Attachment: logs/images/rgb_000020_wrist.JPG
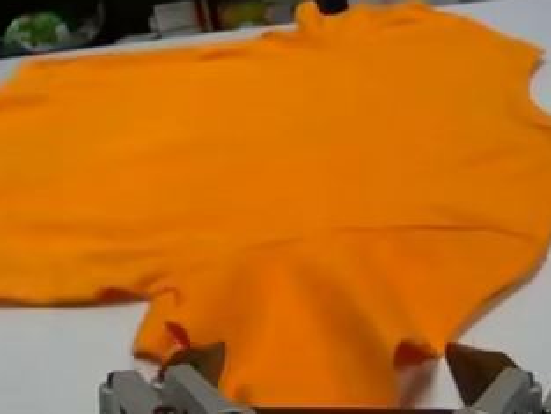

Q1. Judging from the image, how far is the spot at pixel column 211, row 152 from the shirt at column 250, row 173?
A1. 0.049 m

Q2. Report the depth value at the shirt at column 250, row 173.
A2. 0.386 m

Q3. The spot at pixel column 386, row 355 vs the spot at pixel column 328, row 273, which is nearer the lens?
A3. the spot at pixel column 386, row 355

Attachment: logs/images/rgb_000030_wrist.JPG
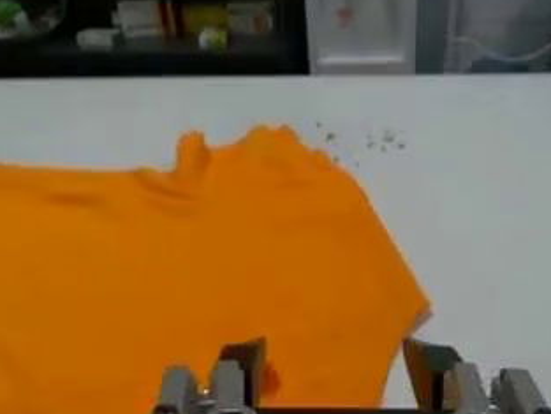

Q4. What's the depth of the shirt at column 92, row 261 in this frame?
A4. 0.461 m

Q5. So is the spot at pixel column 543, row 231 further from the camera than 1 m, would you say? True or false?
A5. false

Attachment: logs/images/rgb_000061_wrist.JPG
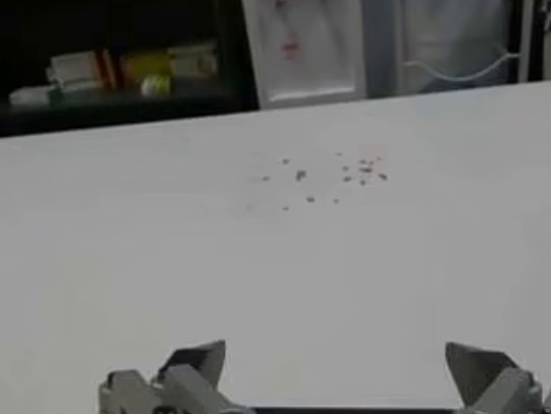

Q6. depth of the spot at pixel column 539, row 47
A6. 1.701 m

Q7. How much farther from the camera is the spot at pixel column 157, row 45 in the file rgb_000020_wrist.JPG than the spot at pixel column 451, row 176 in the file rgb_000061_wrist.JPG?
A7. 0.243 m

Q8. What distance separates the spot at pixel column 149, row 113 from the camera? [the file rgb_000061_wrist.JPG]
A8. 2.019 m

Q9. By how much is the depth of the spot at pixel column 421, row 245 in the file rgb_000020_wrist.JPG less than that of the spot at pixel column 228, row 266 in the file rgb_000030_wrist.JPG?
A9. 0.154 m

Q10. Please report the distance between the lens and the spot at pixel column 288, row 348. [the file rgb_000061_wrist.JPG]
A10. 0.319 m

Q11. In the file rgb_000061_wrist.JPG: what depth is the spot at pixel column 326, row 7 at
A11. 1.470 m

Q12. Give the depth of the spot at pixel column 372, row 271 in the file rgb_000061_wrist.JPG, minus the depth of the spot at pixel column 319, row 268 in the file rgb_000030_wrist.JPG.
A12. -0.059 m

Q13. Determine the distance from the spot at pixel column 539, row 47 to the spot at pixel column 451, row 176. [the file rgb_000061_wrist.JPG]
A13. 1.489 m

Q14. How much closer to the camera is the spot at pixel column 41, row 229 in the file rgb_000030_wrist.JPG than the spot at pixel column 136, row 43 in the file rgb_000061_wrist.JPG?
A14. 1.411 m

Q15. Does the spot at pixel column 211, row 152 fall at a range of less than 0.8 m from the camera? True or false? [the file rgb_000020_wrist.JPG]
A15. true

